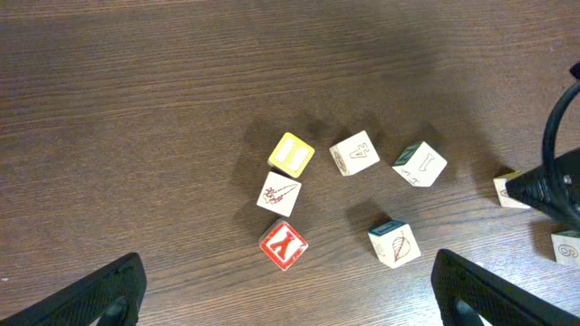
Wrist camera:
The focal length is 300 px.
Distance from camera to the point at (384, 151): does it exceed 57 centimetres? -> no
